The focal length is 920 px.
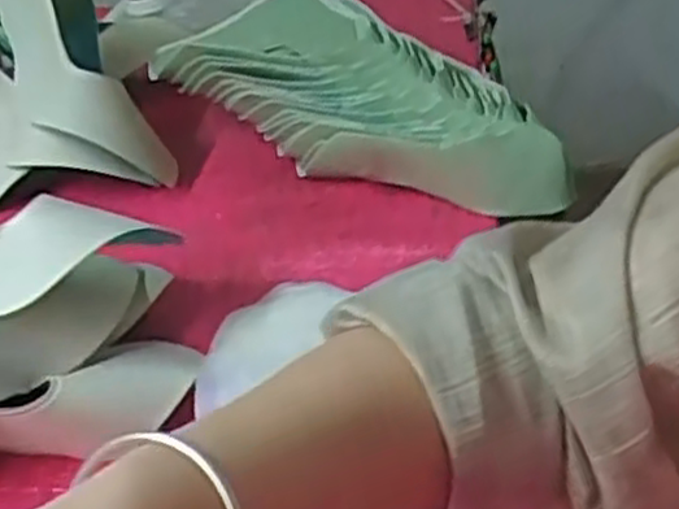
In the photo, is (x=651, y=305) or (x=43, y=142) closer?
(x=651, y=305)

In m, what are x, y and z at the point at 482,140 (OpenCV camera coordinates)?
(0.102, -0.081, 0.654)

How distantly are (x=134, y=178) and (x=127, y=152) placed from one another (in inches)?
0.94

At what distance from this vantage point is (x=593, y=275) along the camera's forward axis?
0.30 m

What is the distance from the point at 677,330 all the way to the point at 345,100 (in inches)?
18.17

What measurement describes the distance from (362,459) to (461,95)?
1.578 feet

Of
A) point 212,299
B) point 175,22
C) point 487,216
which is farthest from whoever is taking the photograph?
point 175,22

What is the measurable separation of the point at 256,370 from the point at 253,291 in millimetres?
108

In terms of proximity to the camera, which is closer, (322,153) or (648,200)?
(648,200)

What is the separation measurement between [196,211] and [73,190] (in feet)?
0.40

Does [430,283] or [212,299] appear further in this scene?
[212,299]

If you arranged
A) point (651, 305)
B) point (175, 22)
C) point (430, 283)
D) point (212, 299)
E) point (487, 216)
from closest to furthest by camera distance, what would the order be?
point (651, 305) → point (430, 283) → point (212, 299) → point (487, 216) → point (175, 22)

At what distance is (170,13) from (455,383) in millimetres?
883

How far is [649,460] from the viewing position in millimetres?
298

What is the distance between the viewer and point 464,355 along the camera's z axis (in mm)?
295

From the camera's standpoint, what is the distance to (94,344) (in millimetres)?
578

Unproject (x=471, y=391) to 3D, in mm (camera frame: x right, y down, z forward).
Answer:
(42, 43, 290)

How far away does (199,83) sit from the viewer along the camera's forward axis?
79.7 cm

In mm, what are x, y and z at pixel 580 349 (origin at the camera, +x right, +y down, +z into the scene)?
(78, 31, 292)

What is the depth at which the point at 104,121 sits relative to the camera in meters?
0.78

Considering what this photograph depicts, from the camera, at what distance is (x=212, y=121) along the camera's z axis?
88.0cm

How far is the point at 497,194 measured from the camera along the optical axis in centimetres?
68.9

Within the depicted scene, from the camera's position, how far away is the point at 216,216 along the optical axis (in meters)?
0.76
